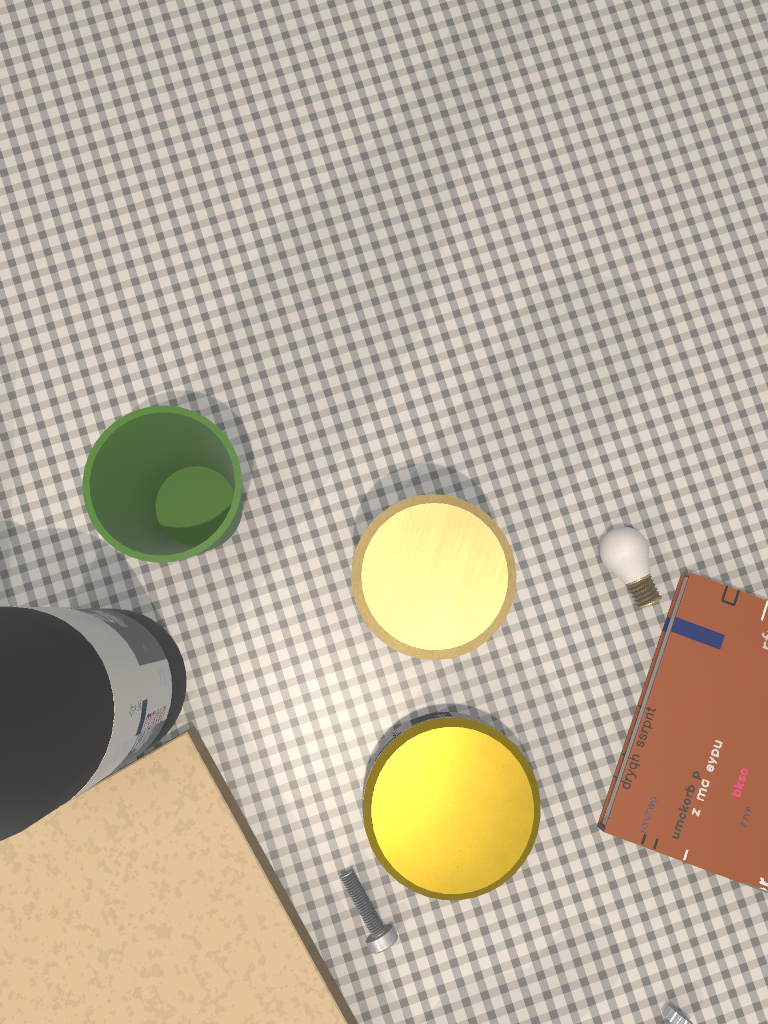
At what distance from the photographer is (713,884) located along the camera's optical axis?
49.7cm

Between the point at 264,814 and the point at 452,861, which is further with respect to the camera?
the point at 264,814

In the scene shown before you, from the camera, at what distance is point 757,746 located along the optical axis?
19.30 inches

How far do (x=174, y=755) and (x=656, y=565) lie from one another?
0.26 metres

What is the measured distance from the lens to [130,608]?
1.649ft

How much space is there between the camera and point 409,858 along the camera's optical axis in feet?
1.51

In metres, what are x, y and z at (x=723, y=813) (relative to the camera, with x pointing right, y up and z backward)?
(0.168, -0.150, -0.486)

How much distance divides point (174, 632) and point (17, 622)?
0.19 metres

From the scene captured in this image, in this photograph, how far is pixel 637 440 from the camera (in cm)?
51.9

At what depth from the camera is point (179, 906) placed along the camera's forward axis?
0.47m

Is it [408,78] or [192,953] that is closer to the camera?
[192,953]

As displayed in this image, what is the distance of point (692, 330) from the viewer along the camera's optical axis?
0.53 m

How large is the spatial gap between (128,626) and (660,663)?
10.24 inches

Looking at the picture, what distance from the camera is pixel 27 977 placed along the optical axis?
460 millimetres

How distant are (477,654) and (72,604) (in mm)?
209

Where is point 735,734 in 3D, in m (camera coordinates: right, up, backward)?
(0.176, -0.111, -0.490)

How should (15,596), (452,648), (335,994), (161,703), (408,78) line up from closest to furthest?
(452,648)
(161,703)
(335,994)
(15,596)
(408,78)
